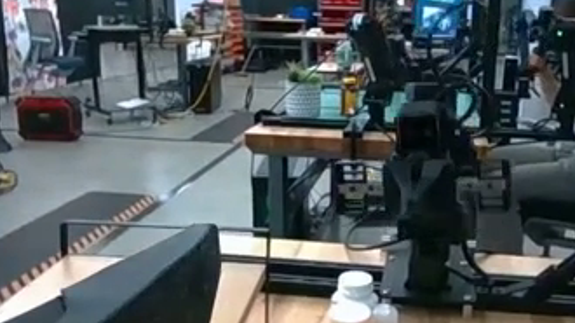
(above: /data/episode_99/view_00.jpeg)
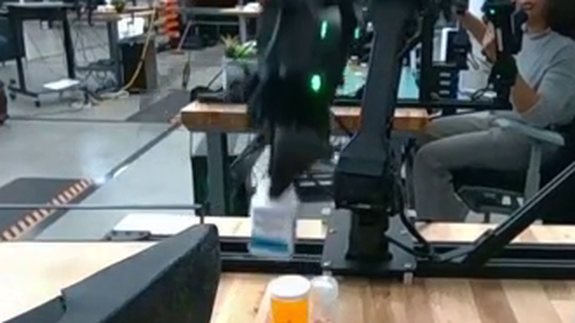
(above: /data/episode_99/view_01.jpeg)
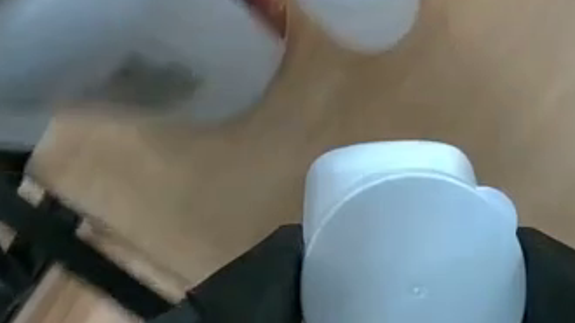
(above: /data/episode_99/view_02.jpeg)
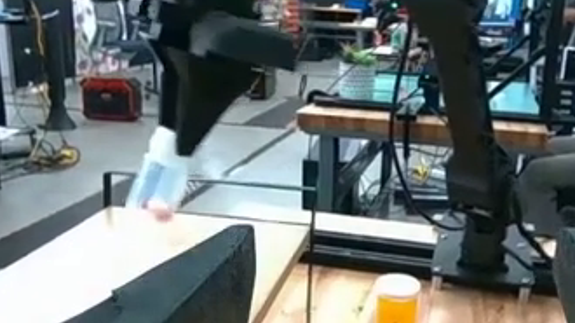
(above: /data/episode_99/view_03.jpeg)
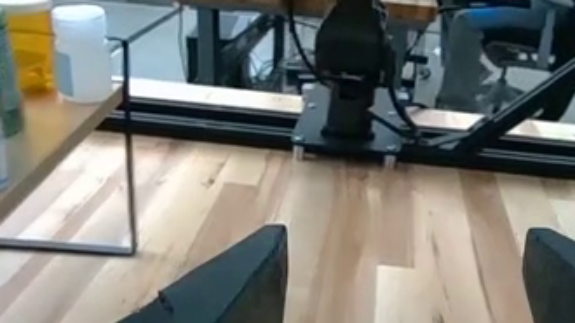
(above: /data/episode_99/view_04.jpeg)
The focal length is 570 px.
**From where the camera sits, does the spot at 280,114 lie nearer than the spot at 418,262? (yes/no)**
No.

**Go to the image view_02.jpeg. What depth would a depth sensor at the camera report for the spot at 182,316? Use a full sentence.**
The spot at 182,316 is at a depth of 0.07 meters.

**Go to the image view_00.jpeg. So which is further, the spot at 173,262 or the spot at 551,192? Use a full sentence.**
Of the spot at 173,262 and the spot at 551,192, the one farther from the camera is the spot at 551,192.

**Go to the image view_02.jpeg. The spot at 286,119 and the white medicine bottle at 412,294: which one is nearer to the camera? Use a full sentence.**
The nearer to the camera, of the spot at 286,119 and the white medicine bottle at 412,294, is the white medicine bottle at 412,294.

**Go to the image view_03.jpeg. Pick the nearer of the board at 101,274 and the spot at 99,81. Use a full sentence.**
The nearer to the camera, of the board at 101,274 and the spot at 99,81, is the board at 101,274.

